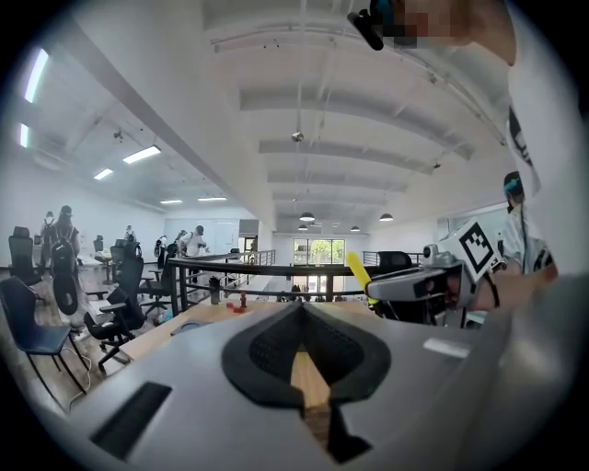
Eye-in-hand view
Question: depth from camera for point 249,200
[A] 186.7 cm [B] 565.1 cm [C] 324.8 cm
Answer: [C] 324.8 cm

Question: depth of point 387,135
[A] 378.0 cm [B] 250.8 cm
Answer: [B] 250.8 cm

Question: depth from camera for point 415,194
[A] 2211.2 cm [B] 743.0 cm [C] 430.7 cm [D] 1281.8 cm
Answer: [C] 430.7 cm

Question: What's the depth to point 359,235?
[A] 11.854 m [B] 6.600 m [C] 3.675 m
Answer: [B] 6.600 m

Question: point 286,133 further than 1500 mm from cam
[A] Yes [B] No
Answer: [A] Yes

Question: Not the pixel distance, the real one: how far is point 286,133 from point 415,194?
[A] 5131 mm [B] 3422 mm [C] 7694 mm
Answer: [A] 5131 mm

